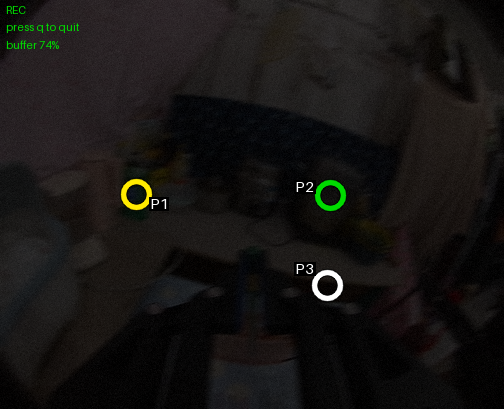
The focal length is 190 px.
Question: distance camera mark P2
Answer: 74.2 centimeters

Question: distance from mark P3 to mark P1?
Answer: 89.9 centimeters

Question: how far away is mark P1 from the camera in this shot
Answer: 58.7 centimeters

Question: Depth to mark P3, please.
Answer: 81.4 centimeters

